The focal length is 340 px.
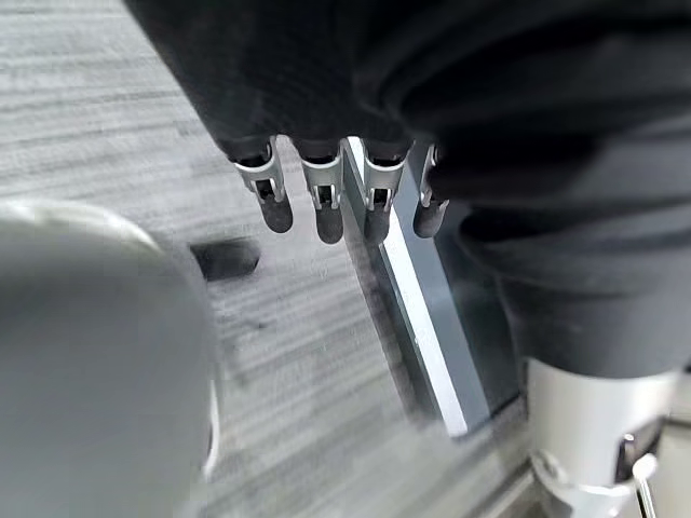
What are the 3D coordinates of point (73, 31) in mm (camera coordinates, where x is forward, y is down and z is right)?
(475, -352, -397)

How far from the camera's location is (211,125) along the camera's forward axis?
0.272ft

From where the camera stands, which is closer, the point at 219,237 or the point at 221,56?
the point at 221,56

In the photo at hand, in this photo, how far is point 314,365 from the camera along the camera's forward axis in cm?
62.0

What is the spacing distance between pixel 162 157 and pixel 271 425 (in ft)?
1.55

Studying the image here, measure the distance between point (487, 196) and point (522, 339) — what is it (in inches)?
1.45

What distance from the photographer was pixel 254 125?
80 mm

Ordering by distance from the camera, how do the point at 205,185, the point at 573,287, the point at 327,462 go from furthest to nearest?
1. the point at 327,462
2. the point at 205,185
3. the point at 573,287

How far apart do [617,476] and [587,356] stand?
0.04m

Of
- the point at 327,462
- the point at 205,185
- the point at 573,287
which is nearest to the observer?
the point at 573,287

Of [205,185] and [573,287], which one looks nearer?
[573,287]

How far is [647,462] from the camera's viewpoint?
7.7 cm

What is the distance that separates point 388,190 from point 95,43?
59.5cm

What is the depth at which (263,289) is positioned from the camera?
0.58 meters

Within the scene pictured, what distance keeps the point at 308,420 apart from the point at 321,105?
629 millimetres

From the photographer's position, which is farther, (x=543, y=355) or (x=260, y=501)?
(x=260, y=501)

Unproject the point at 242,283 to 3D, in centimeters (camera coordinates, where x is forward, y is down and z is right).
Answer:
(56.4, 0.8, -18.5)

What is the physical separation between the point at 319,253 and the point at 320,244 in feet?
0.05

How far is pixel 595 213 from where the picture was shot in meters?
0.05

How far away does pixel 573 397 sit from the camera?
0.07 meters

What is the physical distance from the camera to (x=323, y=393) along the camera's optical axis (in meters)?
0.63

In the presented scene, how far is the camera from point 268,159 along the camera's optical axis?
0.392ft

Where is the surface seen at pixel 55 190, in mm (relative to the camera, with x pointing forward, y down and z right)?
(471, -123, -414)
